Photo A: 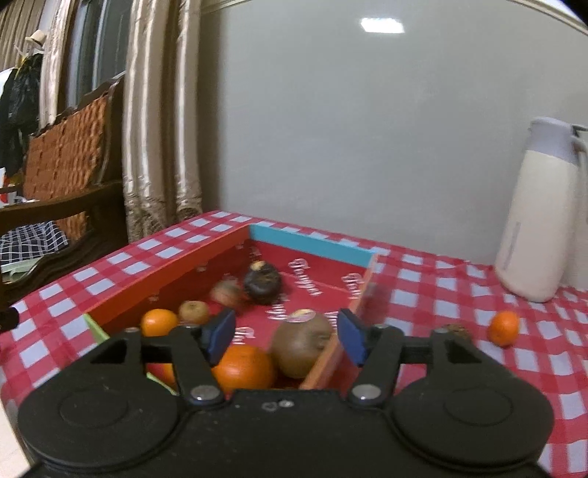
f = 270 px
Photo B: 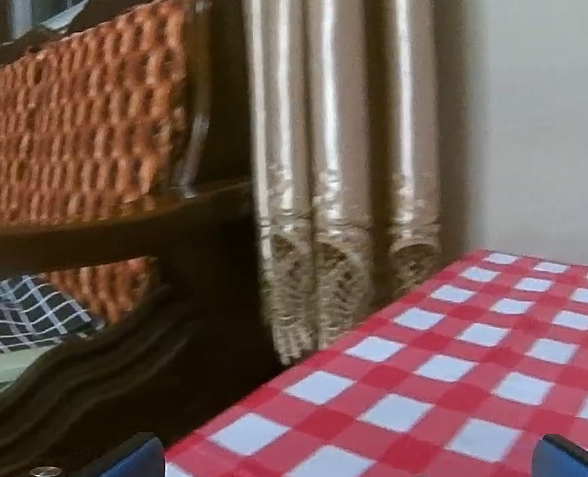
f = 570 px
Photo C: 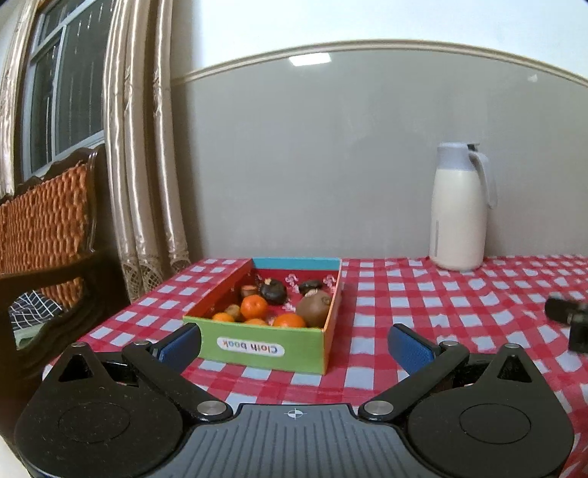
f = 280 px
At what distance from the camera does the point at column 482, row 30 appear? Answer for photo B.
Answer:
61.8 cm
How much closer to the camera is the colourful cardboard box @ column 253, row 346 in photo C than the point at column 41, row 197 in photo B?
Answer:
67.2 cm
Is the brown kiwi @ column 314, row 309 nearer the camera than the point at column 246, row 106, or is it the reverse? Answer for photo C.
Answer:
The brown kiwi @ column 314, row 309
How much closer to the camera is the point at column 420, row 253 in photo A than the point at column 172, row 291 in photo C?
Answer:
11.2 cm
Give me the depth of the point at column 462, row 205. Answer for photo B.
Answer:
68.7 cm
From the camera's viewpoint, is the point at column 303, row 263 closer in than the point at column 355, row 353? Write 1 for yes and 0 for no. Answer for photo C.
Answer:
0
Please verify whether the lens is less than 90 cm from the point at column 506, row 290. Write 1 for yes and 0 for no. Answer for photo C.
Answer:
1
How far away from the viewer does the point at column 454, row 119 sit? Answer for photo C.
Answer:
57.6 cm
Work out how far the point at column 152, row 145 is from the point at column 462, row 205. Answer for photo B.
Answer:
41.4 cm
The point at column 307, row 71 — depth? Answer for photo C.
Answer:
63.9 cm
